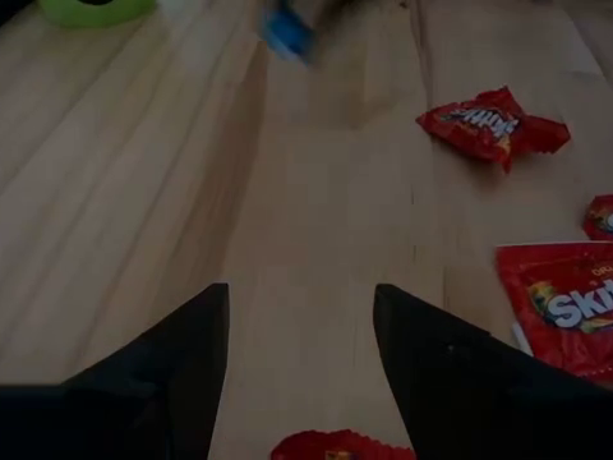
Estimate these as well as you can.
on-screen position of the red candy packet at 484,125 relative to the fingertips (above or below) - above
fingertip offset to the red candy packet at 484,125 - 12.1 centimetres right, then 3.2 centimetres up, then 16.4 centimetres forward
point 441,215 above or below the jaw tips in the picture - above
